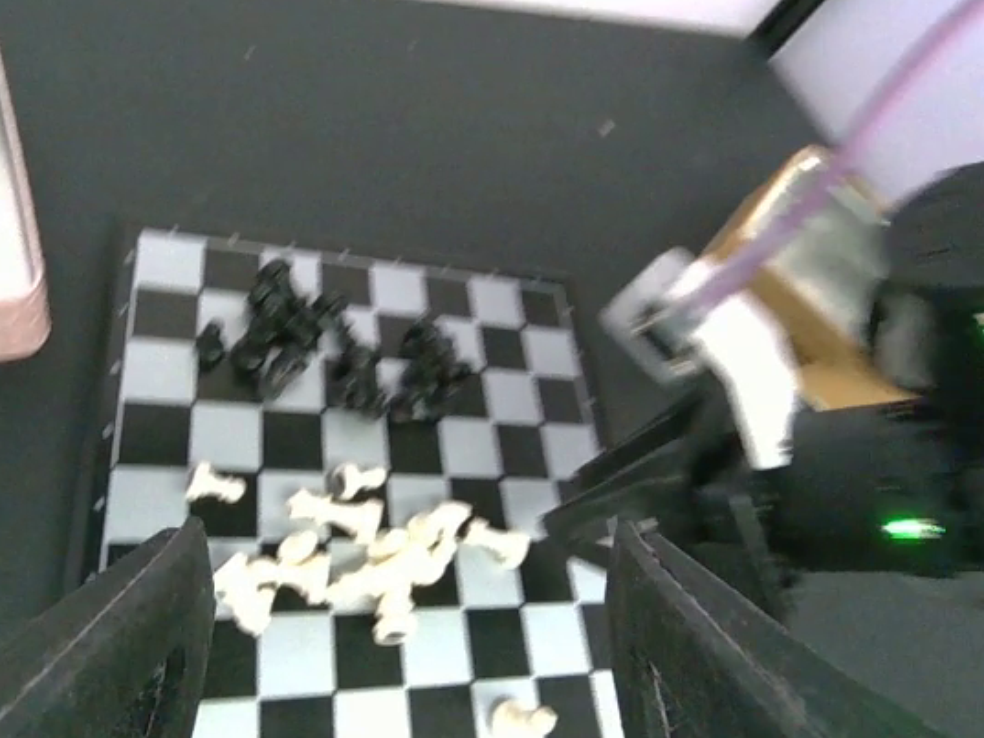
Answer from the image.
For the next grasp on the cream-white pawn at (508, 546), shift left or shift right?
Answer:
Pretty sure it's right.
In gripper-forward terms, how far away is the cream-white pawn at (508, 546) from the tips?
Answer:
19.3 centimetres from the fingertips.
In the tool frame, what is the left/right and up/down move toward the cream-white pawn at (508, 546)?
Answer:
You'd move 4.5 centimetres to the right and 17.5 centimetres down.
